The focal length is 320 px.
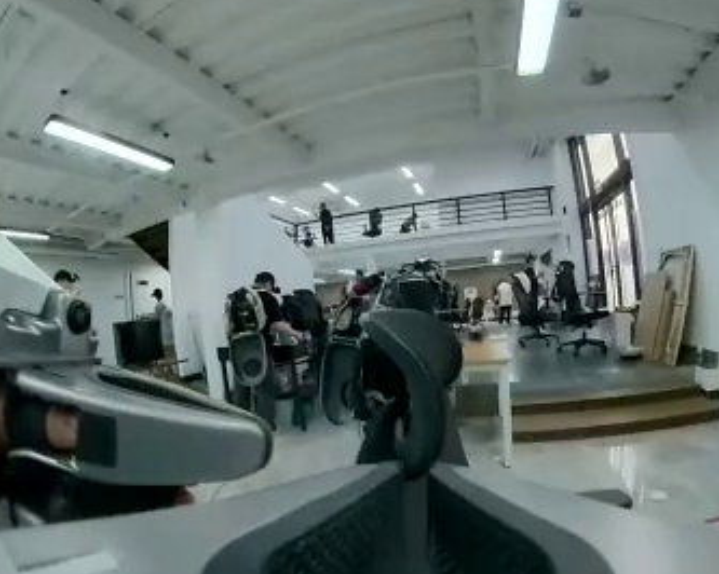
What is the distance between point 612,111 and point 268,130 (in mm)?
3238

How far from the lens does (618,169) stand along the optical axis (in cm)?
393.3

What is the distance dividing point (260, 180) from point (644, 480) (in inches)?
168.87

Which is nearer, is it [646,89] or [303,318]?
[646,89]

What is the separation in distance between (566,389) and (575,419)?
1.420 ft

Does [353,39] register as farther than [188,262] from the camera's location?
No

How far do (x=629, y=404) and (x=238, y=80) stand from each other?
158.75 inches

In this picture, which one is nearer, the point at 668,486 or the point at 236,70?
the point at 668,486

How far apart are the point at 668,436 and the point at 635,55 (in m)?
2.94

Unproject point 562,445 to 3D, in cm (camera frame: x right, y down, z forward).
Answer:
(144.7, 117.2, 191.8)

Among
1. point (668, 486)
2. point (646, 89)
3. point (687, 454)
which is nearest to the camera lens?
point (668, 486)

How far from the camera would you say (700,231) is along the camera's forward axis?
1982mm

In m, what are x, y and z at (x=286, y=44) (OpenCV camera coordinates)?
(-0.535, -1.587, 1.906)

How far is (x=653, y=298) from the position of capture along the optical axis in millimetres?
2707

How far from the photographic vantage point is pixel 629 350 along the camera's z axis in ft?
9.11

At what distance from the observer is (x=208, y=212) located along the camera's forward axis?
406.2 cm

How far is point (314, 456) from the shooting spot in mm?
2490

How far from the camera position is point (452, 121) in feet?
9.35

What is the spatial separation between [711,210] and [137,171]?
5.69 metres

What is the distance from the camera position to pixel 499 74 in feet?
7.18

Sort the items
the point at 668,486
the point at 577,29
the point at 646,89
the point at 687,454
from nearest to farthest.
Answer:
the point at 668,486 < the point at 687,454 < the point at 577,29 < the point at 646,89

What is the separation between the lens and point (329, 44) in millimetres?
1936

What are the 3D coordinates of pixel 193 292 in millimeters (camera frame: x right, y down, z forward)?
(-2277, 59, 4365)
